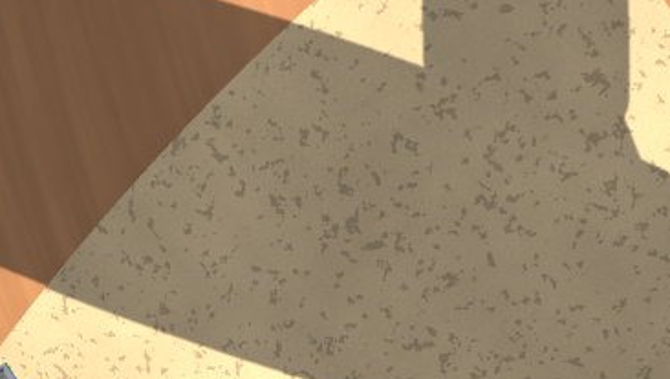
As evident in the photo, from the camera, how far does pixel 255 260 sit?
0.200 meters

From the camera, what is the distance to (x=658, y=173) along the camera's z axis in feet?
0.561

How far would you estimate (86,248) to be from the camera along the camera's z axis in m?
0.211

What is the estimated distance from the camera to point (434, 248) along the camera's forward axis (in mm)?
189

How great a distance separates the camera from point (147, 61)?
0.194 meters

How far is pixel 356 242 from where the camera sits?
193 mm
